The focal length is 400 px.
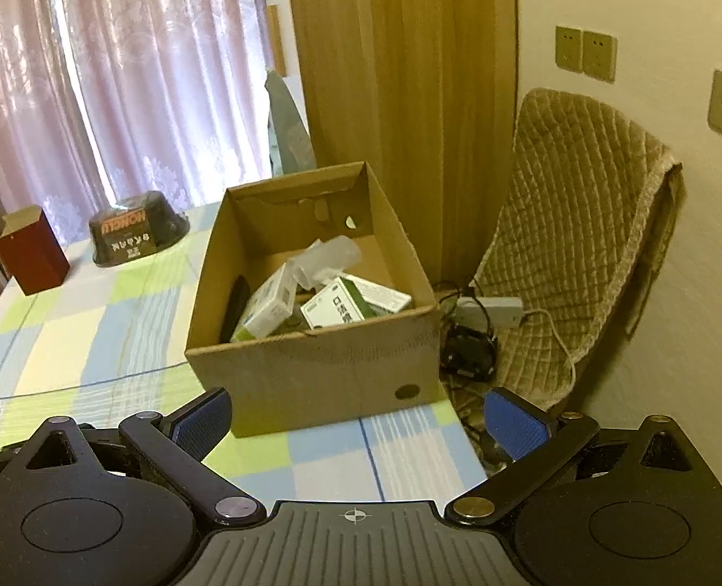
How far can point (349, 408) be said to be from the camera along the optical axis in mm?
374

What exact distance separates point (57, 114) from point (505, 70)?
1615 mm

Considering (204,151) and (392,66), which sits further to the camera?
(204,151)

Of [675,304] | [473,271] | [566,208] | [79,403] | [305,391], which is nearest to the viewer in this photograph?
[305,391]

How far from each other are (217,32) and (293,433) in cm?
147.7

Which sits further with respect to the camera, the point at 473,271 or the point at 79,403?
the point at 473,271

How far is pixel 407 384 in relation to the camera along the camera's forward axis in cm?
36.6

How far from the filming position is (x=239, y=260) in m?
0.57

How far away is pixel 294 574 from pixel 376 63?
85.1 cm

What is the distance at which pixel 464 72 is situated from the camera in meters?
0.78

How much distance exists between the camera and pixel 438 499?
0.31 m

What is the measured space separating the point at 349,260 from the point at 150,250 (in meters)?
0.44

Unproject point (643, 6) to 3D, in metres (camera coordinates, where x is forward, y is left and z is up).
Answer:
(0.401, -0.450, 0.454)

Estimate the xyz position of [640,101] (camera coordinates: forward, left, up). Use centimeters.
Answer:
(49.9, -46.5, 31.8)

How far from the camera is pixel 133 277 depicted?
2.084 feet

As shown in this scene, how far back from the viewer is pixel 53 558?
35mm

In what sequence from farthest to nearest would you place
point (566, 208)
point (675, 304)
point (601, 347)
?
point (601, 347) → point (566, 208) → point (675, 304)

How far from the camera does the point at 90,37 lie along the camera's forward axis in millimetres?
1067

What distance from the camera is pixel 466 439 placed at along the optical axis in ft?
1.17

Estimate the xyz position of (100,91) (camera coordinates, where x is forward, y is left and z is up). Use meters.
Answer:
(1.219, 1.025, 0.799)

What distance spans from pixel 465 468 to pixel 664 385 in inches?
21.10

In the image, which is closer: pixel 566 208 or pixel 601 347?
pixel 566 208

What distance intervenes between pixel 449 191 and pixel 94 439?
97.3cm
